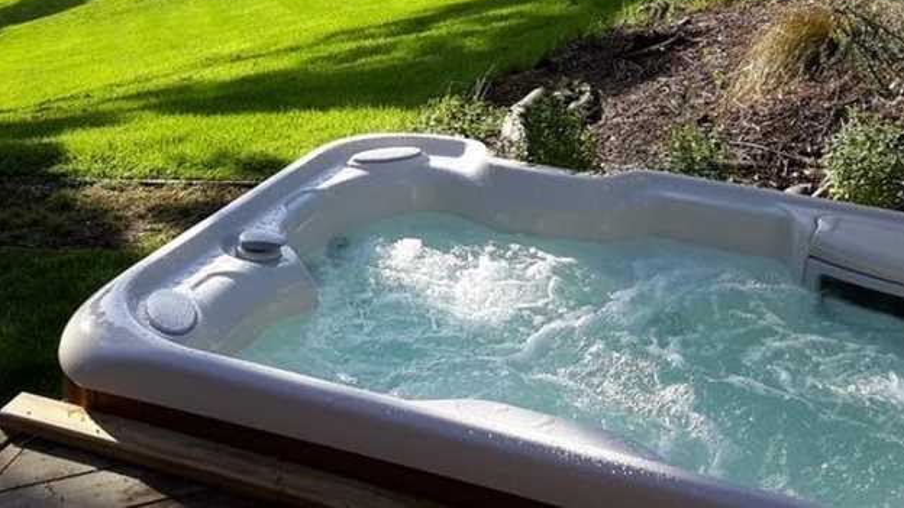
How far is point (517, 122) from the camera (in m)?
4.97
